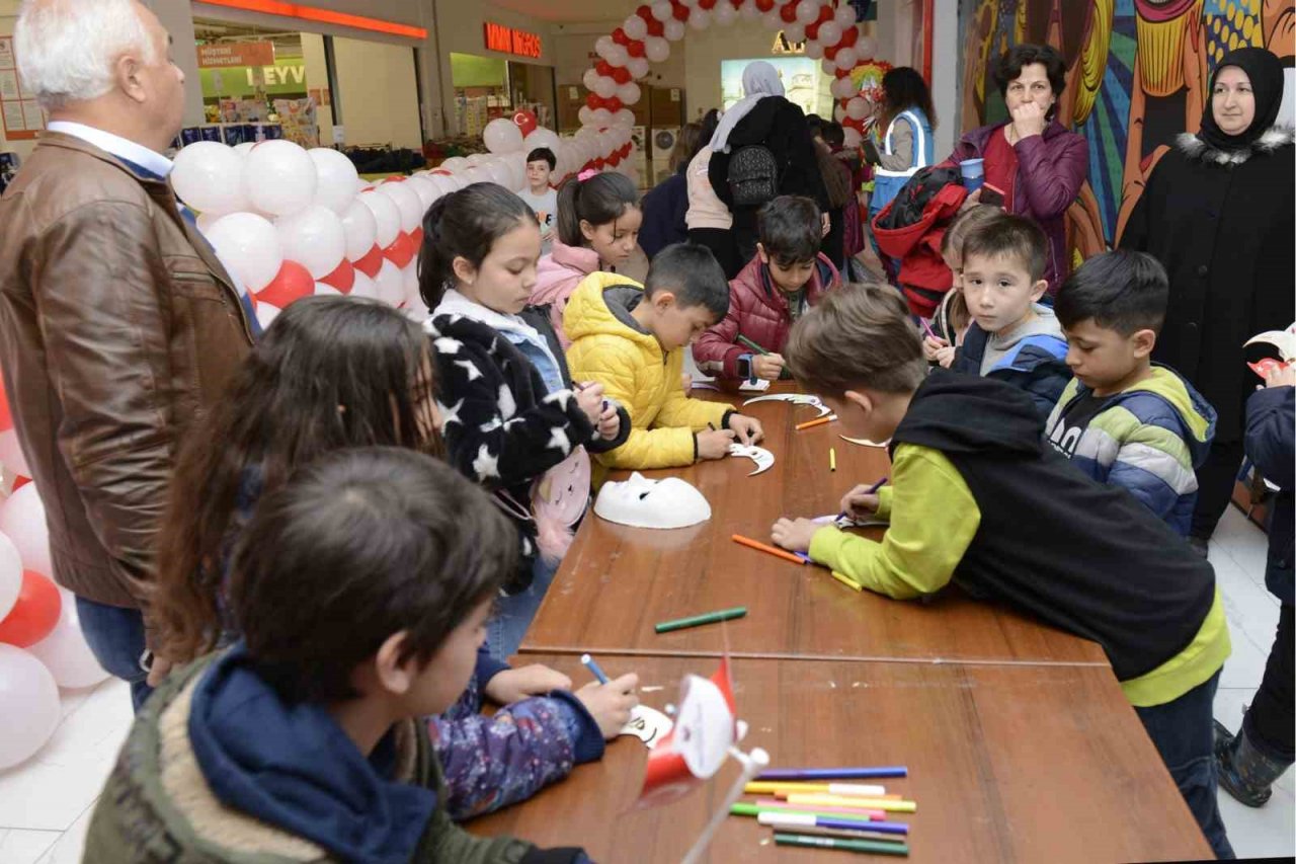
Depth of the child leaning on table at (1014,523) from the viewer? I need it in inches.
Approximately 79.3 inches.
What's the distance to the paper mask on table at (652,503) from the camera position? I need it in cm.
Depth: 235.7 centimetres.
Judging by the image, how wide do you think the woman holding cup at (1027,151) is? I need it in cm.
Best guess: 37.7 centimetres.
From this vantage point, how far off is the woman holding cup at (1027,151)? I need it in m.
The depth is 3.841 metres.
